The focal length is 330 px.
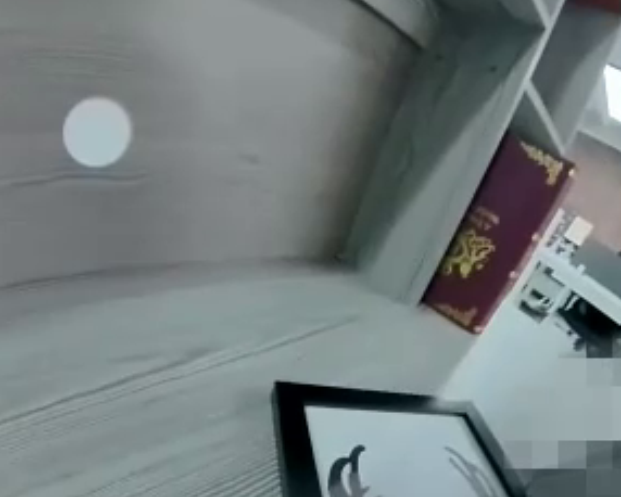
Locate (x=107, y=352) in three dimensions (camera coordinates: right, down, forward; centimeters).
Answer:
(-12.5, 5.5, 17.8)

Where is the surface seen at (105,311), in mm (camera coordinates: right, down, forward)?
(-146, 36, 215)

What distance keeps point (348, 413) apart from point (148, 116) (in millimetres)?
257

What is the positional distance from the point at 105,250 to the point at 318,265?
0.235m

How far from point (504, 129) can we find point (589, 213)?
5.379m

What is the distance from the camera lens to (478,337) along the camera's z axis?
36.3 cm

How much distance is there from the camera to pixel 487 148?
32.1 centimetres

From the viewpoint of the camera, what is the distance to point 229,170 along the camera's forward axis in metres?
0.313

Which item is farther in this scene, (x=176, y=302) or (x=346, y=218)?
(x=346, y=218)

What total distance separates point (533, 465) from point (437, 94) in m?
0.380

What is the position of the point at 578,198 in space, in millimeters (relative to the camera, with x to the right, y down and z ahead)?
(3839, -1027, 4187)

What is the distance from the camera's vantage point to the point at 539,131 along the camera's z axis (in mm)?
410

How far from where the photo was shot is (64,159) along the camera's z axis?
0.221 m

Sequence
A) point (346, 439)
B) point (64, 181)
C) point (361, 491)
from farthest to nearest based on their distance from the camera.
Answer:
point (64, 181) → point (346, 439) → point (361, 491)

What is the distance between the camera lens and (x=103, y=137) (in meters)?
0.234

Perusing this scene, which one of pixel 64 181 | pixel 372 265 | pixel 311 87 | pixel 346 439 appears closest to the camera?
pixel 346 439

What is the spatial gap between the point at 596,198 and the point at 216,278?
5.665 meters

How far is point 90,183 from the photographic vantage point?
23.9 centimetres

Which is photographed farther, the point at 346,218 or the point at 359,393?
the point at 346,218

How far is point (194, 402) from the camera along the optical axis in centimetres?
16.0

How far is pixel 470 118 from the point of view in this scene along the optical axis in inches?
13.20

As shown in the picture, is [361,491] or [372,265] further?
[372,265]

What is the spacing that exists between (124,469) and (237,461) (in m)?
0.053
